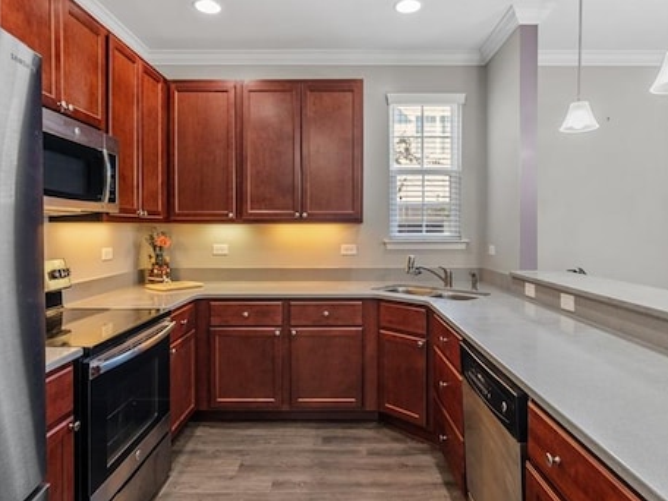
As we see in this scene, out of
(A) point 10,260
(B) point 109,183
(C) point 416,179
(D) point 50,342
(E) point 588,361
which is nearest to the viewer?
(A) point 10,260

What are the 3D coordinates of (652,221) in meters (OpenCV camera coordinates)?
(2.55, -0.23, 3.30)

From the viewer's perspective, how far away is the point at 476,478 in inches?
68.3

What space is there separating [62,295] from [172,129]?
140cm

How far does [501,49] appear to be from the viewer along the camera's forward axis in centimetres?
289

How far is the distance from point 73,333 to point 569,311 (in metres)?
2.29

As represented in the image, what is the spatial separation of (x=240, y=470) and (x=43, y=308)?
1.57m

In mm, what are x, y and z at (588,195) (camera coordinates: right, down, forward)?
(2026, -443, 3283)

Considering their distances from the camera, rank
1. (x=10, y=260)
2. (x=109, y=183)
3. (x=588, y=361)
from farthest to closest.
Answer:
1. (x=109, y=183)
2. (x=588, y=361)
3. (x=10, y=260)

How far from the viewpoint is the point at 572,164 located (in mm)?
3270

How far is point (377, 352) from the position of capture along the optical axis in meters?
2.84

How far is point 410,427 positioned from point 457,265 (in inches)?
51.2

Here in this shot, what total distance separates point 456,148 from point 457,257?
2.88 feet

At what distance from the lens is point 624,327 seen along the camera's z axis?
170 centimetres

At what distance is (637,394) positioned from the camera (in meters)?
1.13

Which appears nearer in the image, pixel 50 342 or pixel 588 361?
pixel 588 361

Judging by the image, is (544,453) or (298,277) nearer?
(544,453)

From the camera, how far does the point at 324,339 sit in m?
2.84

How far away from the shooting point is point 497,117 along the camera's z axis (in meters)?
3.04

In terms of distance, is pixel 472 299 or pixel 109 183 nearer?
pixel 109 183

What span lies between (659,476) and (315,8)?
2714 mm

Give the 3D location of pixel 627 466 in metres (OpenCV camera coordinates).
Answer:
(0.56, 0.41, 0.82)

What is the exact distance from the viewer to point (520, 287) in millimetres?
2664
